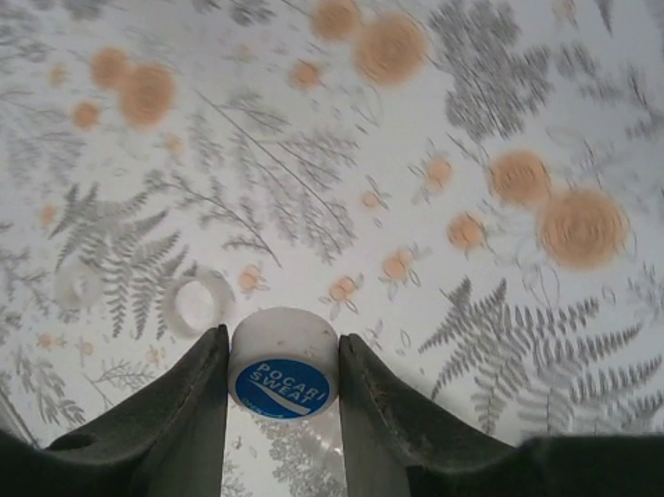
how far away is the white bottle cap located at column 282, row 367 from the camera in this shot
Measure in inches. 5.2in.
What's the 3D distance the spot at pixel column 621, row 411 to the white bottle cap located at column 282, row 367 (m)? 0.223m.
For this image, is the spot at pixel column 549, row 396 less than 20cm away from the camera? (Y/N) N.
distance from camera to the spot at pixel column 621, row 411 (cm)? 28.0cm.
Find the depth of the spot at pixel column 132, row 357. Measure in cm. 37.4cm.
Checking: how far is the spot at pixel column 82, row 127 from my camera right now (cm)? 39.9cm.
